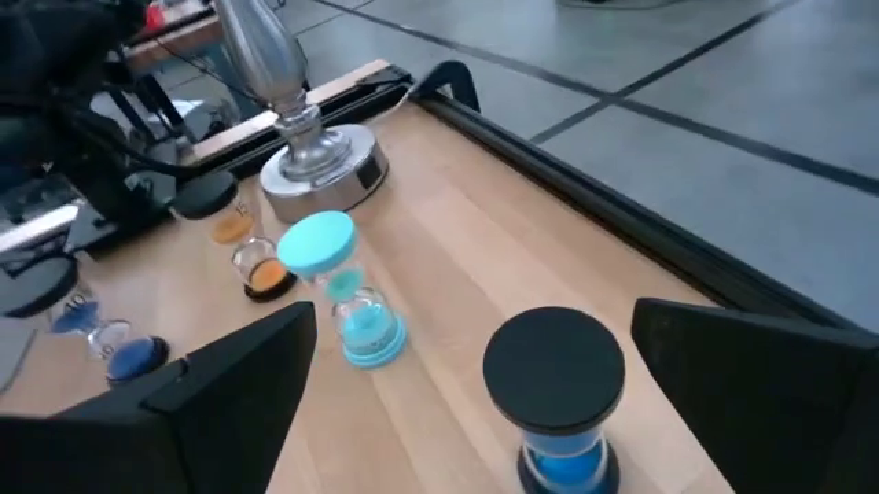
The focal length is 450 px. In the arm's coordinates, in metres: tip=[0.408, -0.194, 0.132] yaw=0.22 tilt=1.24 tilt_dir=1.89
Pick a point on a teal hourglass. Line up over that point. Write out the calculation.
Teal hourglass: pixel (345, 291)
Going straight down, the gripper lands at: (514, 418)
Gap right in the image ≈ -0.091 m
Gap up in the image ≈ 0.111 m
Image right, in the arm's axes = (cos(yaw), sin(yaw)) = (cos(0.22), sin(0.22)) = (0.976, 0.218)
Image up, in the arm's axes = (-sin(yaw), cos(yaw)) = (-0.218, 0.976)
Move = gap right × image right + gap up × image up = -0.091 × (0.976, 0.218) + 0.111 × (-0.218, 0.976) = (-0.113, 0.088) m
Target = tip + move = (0.408, -0.194) + (-0.113, 0.088) = (0.295, -0.106) m
Distance to move = √((-0.113)² + 0.088²) = 0.143 m
Lined up to begin with (within 0.02 m)? 0.143 ≥ 0.02, so no
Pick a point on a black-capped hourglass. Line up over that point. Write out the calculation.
Black-capped hourglass: pixel (556, 362)
Going straight down, the gripper lands at: (514, 418)
Gap right in the image ≈ 0.016 m
Gap up in the image ≈ 0.017 m
Image right, in the arm's axes = (cos(yaw), sin(yaw)) = (cos(0.22), sin(0.22)) = (0.976, 0.218)
Image up, in the arm's axes = (-sin(yaw), cos(yaw)) = (-0.218, 0.976)
Move = gap right × image right + gap up × image up = 0.016 × (0.976, 0.218) + 0.017 × (-0.218, 0.976) = (0.012, 0.020) m
Target = tip + move = (0.408, -0.194) + (0.012, 0.020) = (0.420, -0.174) m
Distance to move = √(0.012² + 0.020²) = 0.023 m
Lined up to begin with (within 0.02 m)? 0.023 ≥ 0.02, so no
